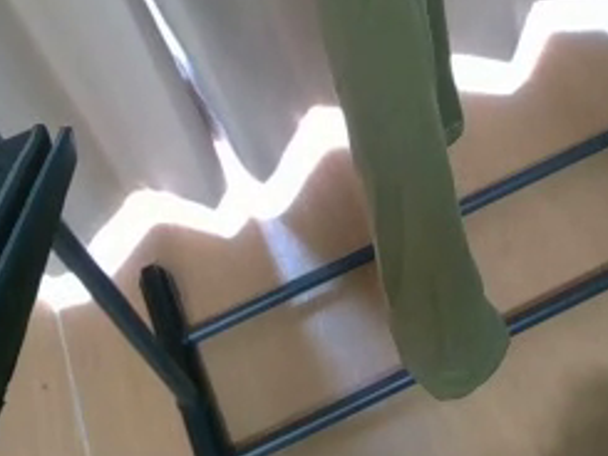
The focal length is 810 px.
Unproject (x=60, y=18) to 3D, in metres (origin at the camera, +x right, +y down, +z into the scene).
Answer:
(-0.216, -0.187, 0.706)

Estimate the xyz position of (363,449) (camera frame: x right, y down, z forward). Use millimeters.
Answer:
(58, 217, 808)

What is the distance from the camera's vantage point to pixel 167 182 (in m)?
0.94

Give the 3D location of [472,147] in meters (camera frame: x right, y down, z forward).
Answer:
(0.203, -0.099, 0.971)

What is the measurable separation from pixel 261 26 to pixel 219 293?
31.0cm

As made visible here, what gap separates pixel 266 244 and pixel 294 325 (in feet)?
0.38

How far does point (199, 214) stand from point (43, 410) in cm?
28.7

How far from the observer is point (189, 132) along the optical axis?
861mm

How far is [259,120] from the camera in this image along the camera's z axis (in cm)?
93.4

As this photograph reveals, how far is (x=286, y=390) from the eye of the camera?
2.822 feet

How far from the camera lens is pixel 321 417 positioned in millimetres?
830

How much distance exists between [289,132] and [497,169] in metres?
0.26

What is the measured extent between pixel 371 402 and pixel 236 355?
16.0cm

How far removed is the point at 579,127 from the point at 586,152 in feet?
0.14

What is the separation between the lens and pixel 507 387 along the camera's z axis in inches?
32.01

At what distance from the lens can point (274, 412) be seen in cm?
84.9

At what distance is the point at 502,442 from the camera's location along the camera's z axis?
0.78m

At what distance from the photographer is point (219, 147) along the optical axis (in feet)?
3.09
